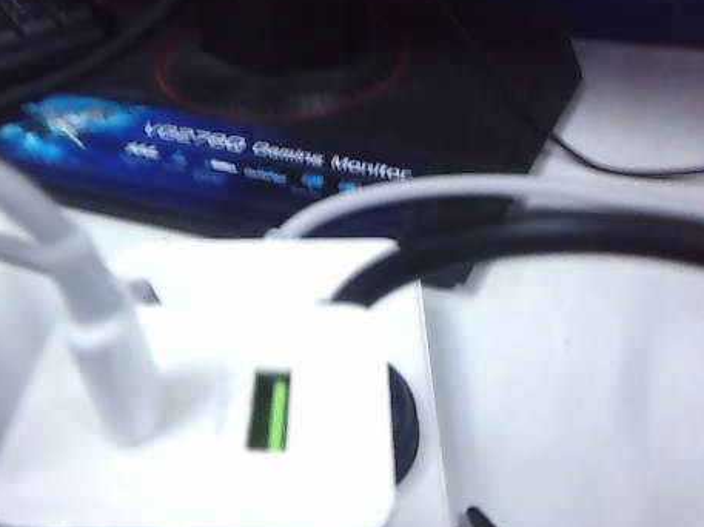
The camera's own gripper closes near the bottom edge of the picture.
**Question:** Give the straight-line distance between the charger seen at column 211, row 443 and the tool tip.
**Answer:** 25 mm

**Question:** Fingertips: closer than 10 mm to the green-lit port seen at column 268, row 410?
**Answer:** no

